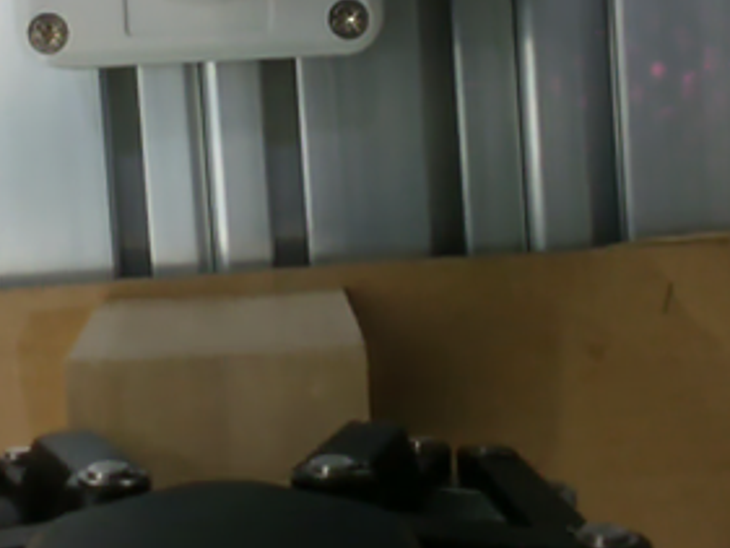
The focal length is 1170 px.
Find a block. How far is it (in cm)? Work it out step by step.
Location: (214, 367)
Edges: (69, 399), (367, 381)
Apparent span = sqrt((367 - 69)^2 + (399 - 381)^2) = 299 px
Actual span: about 5.3 cm
Distance = focal length * actual span / apparent span = 1170 * 5.3 / 299 = 20.7 cm
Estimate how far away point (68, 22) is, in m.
0.22
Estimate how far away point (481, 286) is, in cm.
28.6
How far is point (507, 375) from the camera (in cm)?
28.7
